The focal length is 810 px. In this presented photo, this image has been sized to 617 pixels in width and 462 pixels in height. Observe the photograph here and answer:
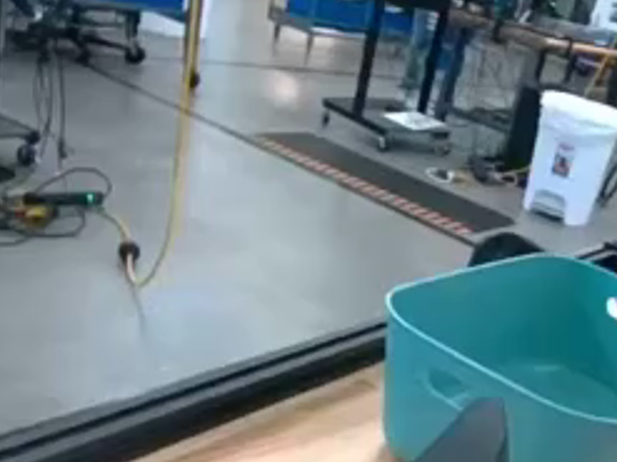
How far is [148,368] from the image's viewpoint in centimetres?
226.0

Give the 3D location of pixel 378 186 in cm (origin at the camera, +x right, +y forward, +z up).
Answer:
(37.5, 426.5, 23.1)

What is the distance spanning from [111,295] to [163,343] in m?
0.334

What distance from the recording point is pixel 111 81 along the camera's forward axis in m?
5.345

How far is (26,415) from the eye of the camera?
1.972m

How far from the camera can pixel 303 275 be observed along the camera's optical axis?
3.025 m

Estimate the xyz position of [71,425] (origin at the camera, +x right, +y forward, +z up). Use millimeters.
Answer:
(-102, 386, -87)

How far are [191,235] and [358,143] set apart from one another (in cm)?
207.4

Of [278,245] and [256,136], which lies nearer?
[278,245]

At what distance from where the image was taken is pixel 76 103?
4673 millimetres

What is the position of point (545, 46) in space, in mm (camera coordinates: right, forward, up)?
(1404, 4720, 1106)

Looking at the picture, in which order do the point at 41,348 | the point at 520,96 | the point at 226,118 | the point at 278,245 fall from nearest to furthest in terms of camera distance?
the point at 41,348 → the point at 278,245 → the point at 520,96 → the point at 226,118

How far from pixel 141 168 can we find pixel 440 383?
361.7cm

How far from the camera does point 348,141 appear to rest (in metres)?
5.091

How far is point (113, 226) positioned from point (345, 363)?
2.783 m

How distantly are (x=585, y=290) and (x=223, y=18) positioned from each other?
644.2 cm

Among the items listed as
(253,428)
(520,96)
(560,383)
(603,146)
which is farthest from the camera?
(520,96)

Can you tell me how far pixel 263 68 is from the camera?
649.8 centimetres

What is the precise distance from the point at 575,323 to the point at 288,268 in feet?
8.419

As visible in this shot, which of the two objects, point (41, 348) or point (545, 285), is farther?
point (41, 348)

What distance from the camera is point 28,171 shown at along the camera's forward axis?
356.4 centimetres

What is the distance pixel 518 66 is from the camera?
18.054ft
